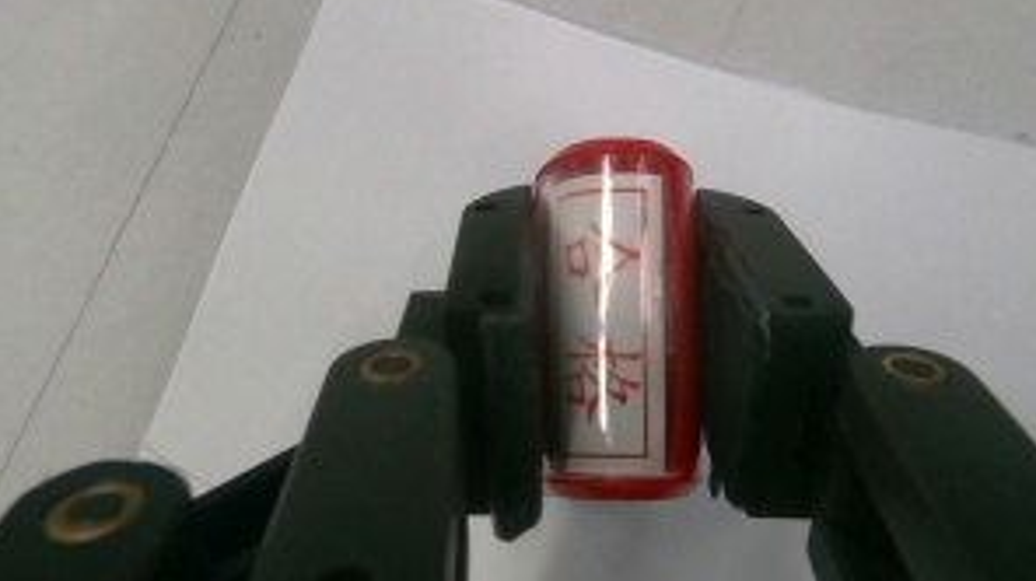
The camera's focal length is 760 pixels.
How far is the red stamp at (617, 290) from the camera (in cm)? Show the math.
Physical size ~ 4.8 cm
Opposite edges: (614, 138), (623, 498)
Size in pixels = sqrt((623 - 614)**2 + (498 - 138)**2) = 360 px
Distance from the camera = focal length * physical size / size in pixels = 760 * 4.8 / 360 = 10.1 cm
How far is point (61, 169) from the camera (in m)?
0.14
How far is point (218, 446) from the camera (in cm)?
13.4
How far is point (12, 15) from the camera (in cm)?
15.1
